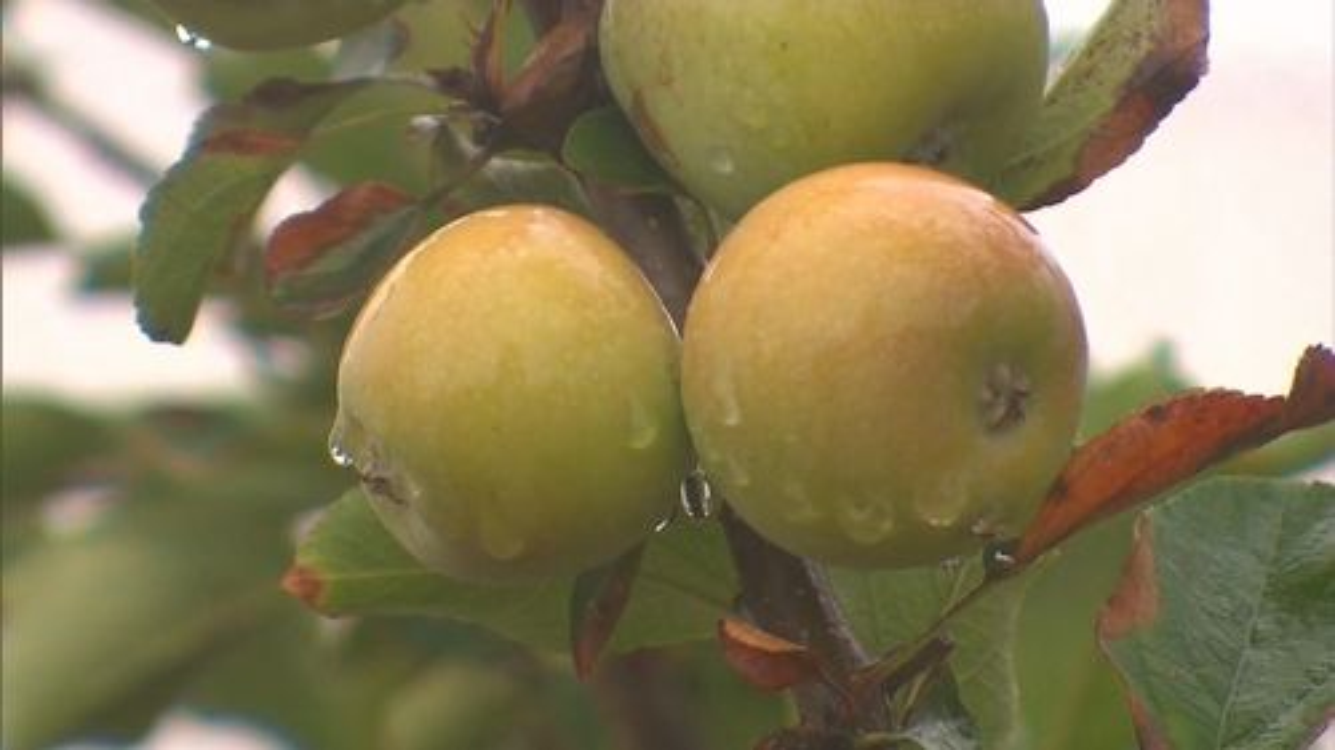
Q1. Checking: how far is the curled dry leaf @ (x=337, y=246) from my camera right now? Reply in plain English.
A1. Depth: 72 centimetres.

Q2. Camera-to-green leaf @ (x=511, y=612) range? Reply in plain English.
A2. Roughly 72 centimetres from the viewpoint.

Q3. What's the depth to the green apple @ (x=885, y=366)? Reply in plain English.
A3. I'd say 61 centimetres.

